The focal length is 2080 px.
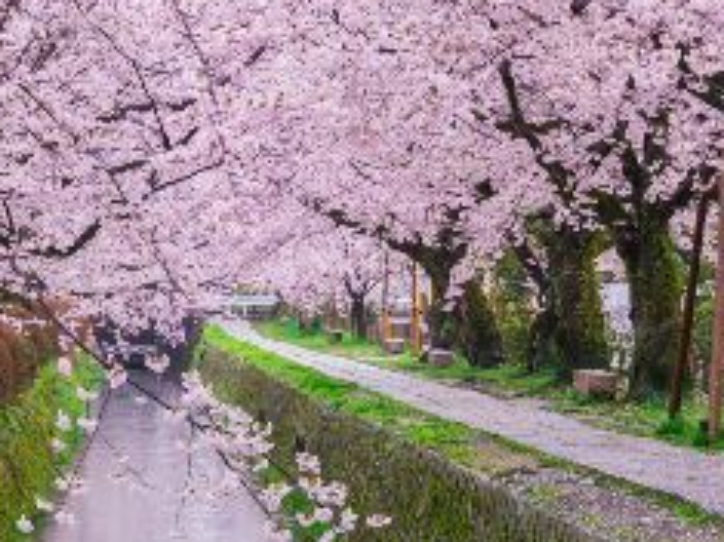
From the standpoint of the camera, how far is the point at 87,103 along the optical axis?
2283 cm

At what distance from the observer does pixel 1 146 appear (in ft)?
74.4

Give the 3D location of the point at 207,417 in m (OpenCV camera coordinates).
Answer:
(-0.96, 0.91, 12.95)

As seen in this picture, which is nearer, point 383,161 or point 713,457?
point 713,457

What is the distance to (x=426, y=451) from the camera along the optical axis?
2195 centimetres

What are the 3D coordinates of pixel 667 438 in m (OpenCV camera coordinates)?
(3.32, 1.84, 23.31)

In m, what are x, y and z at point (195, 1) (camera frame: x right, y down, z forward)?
(-1.57, -2.55, 19.54)

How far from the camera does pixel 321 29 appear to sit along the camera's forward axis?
19.3m

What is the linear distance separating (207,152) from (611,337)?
21603mm

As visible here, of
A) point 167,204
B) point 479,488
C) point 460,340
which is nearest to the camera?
point 479,488

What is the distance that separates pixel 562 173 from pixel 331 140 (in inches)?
134

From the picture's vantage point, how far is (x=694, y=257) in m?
23.6

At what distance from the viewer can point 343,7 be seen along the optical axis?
71.0 feet

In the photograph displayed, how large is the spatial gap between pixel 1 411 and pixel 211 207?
603cm

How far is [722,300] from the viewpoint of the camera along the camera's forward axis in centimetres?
2174

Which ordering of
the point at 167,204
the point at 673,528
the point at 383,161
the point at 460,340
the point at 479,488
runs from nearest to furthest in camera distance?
1. the point at 673,528
2. the point at 479,488
3. the point at 167,204
4. the point at 383,161
5. the point at 460,340

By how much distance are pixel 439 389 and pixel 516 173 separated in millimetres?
5228

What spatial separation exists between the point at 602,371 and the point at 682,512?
15959 millimetres

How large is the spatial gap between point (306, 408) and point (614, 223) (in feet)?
24.5

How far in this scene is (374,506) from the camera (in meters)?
24.9

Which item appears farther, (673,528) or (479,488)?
(479,488)

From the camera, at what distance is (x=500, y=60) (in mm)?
22347

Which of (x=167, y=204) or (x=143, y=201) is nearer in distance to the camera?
(x=143, y=201)
